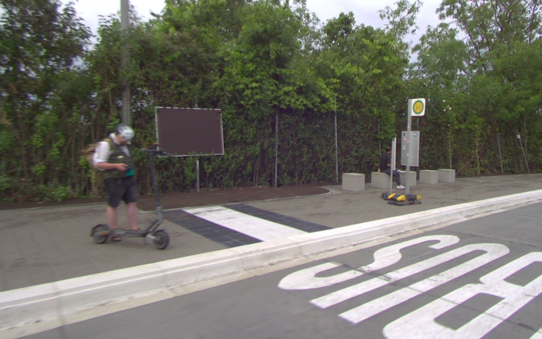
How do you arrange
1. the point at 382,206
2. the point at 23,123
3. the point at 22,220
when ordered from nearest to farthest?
the point at 22,220
the point at 382,206
the point at 23,123

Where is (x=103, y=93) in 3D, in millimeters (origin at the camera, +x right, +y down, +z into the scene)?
(-3996, -1762, 8995)

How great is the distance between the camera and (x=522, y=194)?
35.4 ft

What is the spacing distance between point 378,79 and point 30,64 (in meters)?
10.7

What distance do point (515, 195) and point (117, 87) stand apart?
11207 millimetres

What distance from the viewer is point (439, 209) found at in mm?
8045

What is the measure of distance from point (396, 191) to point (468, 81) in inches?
617

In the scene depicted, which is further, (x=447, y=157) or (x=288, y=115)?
(x=447, y=157)

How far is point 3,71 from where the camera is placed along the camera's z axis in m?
8.14

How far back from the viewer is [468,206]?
8.58 metres

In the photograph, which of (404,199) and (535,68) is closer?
(404,199)

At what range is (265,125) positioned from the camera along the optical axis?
37.5 feet

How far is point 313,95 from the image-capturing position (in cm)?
1225

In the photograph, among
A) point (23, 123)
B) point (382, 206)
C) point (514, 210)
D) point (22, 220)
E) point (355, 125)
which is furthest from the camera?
point (355, 125)

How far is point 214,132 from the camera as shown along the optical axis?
10.5 m

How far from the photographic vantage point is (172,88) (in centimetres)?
966

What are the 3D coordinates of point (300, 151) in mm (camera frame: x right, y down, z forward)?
(986, -564, 12359)

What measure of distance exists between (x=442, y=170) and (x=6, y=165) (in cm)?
1448

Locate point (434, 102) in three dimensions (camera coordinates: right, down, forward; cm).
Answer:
(730, -287, 1605)

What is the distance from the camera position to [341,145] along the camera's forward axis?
13524 millimetres

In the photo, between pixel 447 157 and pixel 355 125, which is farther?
pixel 447 157

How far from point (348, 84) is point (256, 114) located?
4.38 meters

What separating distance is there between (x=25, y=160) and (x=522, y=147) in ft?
77.9
